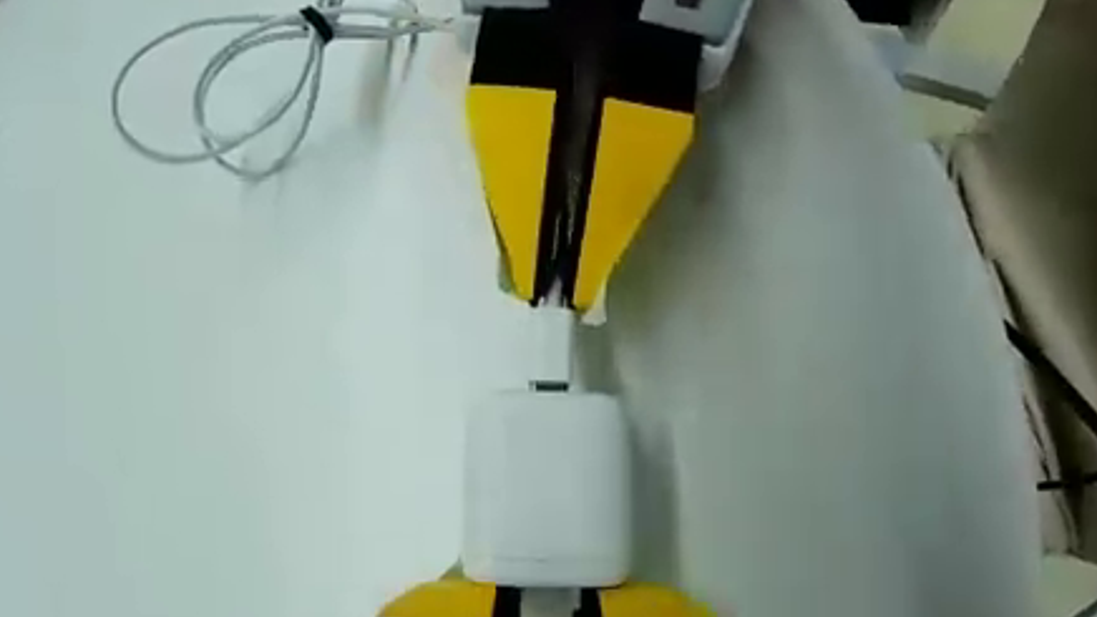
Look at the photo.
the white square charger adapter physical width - 3 cm.
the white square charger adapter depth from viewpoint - 10 cm.
